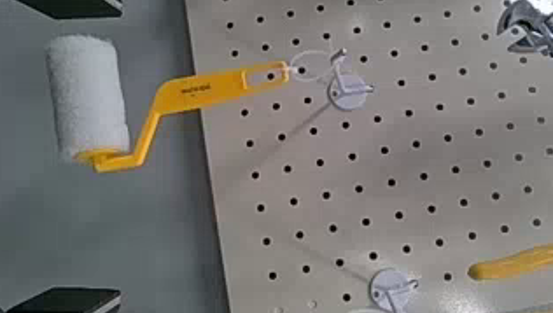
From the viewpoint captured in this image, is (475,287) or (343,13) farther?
(343,13)

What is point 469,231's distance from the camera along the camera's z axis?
0.311m

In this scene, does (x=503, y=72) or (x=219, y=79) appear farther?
(x=503, y=72)

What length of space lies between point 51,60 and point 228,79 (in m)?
0.113

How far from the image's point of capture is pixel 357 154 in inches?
13.01

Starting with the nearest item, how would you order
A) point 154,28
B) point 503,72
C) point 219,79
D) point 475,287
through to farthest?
point 219,79 < point 475,287 < point 503,72 < point 154,28

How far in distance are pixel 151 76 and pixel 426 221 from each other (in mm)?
299

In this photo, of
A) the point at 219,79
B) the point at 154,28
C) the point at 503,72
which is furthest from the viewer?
the point at 154,28

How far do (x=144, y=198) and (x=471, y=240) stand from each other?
302 millimetres

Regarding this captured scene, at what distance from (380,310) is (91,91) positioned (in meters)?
0.273

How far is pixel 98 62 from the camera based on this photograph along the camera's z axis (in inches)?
10.18

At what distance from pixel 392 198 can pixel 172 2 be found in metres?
0.299

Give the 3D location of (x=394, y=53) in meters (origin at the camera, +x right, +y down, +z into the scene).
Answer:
(0.110, -0.096, 0.343)

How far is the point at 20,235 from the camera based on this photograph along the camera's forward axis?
38.4cm

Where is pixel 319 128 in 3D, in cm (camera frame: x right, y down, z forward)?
(3.9, -2.5, 33.7)

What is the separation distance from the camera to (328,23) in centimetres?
35.2

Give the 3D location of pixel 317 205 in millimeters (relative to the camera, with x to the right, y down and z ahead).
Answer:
(36, 42, 327)

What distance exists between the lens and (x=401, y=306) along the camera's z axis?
306 mm

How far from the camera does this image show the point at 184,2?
0.403 metres

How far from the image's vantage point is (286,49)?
35.2 centimetres

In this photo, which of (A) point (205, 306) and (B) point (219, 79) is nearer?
(B) point (219, 79)

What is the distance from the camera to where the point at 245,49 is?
35.6 centimetres
